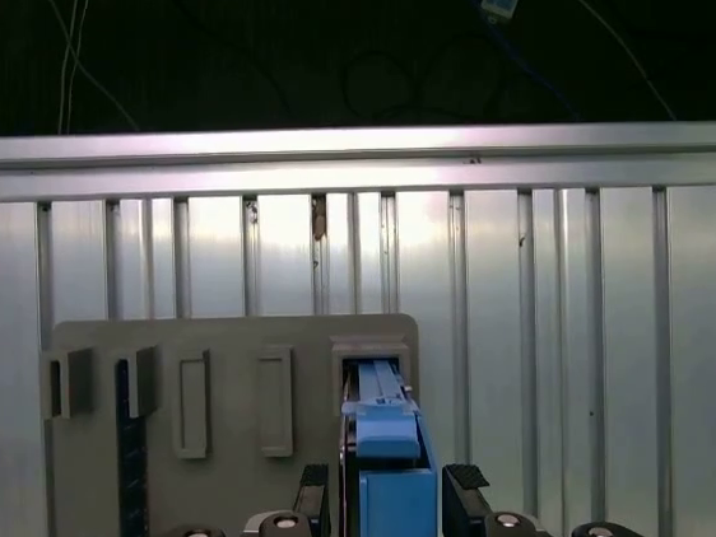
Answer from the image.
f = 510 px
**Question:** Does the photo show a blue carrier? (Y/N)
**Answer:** Y

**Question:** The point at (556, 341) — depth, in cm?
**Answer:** ~29.4 centimeters

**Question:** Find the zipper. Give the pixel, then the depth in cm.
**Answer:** zipper not found

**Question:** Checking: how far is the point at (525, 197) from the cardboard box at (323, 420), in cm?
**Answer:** cardboard box not found

